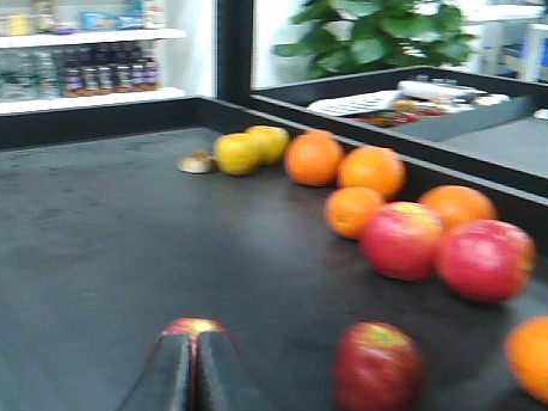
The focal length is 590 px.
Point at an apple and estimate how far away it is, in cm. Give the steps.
Position in the image: (485, 256)
Edge pixels: (485, 220), (485, 302)
Span in pixels = 302 - 220 = 82 px
True span ≈ 9.2 cm
Depth = focal length · true span / span in pixels = 590 · 9.2 / 82 = 66.2 cm
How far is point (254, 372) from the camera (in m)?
0.56
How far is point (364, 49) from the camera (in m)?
2.51
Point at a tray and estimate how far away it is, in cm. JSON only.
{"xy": [66, 235], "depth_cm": 83.7}
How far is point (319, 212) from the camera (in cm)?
93.9
